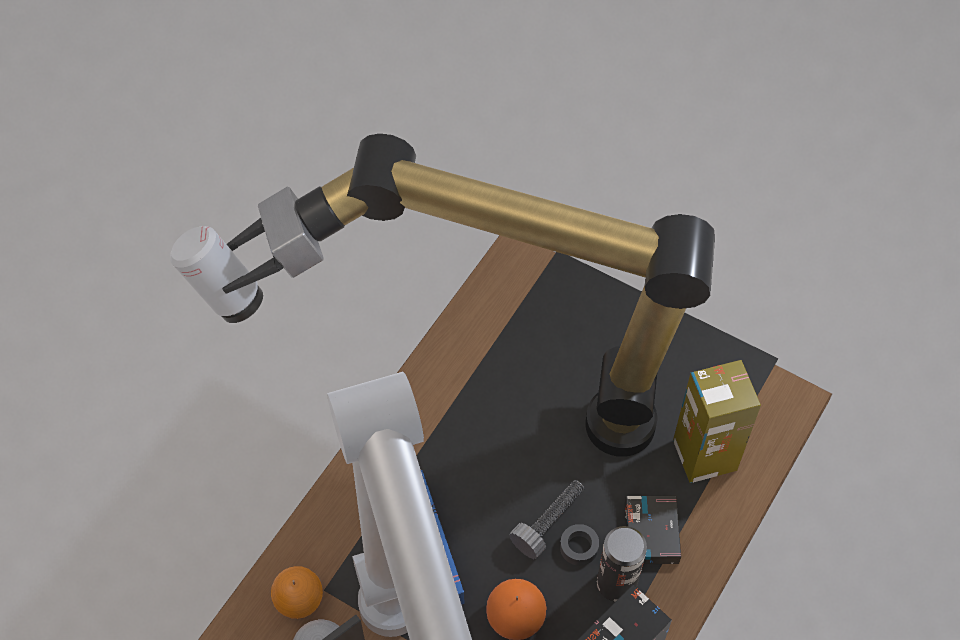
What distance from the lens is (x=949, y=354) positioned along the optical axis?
3.11 metres

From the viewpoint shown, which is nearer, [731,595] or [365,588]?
[365,588]

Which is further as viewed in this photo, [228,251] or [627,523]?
[627,523]

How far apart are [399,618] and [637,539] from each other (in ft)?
1.05

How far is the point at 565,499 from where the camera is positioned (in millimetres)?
1916

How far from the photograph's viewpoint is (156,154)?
3388mm

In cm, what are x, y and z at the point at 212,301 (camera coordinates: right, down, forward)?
(-33.7, -2.3, 180.8)

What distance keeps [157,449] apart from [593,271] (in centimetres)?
124.5

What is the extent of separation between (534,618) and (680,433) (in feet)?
1.09

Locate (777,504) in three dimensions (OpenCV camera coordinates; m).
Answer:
(0.607, 0.376, 2.929)

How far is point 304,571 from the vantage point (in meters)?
1.84

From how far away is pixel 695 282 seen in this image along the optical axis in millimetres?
1598

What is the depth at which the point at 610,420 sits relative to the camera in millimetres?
1910

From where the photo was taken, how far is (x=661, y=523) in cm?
190.3

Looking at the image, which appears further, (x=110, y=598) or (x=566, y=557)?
(x=110, y=598)

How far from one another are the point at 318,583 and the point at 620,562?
1.279ft

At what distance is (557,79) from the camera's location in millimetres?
3508
